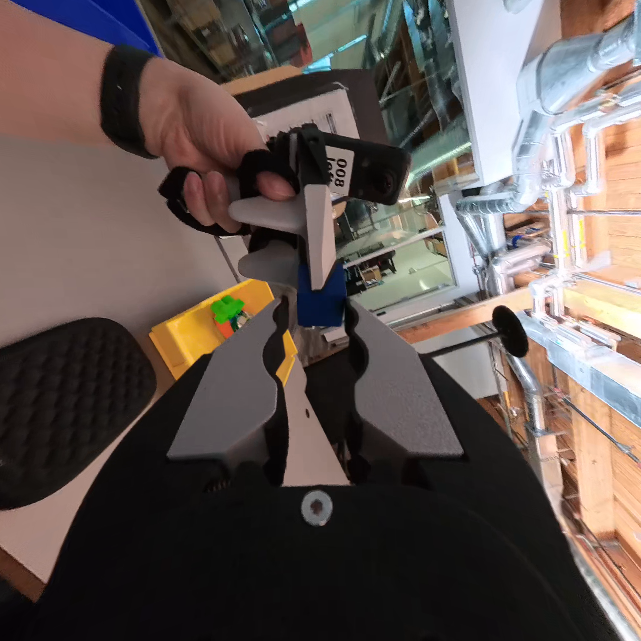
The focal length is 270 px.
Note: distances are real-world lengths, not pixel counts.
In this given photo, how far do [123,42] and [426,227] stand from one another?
4525 millimetres

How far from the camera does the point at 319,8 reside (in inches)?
170.75

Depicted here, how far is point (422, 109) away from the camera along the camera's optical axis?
473.0 cm

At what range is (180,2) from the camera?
2666 mm

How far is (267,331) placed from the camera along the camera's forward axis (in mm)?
105

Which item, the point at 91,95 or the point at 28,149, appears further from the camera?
the point at 28,149

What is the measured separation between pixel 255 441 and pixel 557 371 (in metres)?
4.654

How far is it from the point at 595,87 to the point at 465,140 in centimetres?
127.9

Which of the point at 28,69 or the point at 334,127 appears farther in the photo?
the point at 334,127

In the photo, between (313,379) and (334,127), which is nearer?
(334,127)

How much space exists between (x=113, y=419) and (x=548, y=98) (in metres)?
3.232

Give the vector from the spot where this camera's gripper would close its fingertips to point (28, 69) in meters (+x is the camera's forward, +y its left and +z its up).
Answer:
(0.018, 0.184, 0.146)

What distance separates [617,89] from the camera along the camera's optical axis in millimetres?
2199

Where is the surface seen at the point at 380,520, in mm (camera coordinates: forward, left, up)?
(48, -11, -36)

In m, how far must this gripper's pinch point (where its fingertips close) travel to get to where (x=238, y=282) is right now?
0.621

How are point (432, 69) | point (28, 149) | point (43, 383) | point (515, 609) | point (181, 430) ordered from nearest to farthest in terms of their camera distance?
point (515, 609) < point (181, 430) < point (43, 383) < point (28, 149) < point (432, 69)

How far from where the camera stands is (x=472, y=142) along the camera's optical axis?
2.551 metres

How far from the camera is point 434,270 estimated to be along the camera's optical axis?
196.65 inches

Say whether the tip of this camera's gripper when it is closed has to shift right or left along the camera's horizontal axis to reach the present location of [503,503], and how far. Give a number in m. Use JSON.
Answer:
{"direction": "right", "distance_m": 0.039}

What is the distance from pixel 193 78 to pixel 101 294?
11.09 inches

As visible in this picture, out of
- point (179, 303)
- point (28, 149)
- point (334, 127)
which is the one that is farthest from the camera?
point (334, 127)

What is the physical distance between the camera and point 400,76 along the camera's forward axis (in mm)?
4844

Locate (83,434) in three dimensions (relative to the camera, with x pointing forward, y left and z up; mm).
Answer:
(255, 225, -108)

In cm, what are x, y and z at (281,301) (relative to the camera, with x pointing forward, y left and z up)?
(12.4, 1.8, 0.9)

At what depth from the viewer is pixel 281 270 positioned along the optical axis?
189mm

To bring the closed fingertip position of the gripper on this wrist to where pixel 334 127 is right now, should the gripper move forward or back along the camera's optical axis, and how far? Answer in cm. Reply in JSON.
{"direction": "forward", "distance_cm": 50.1}

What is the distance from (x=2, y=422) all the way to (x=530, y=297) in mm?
3778
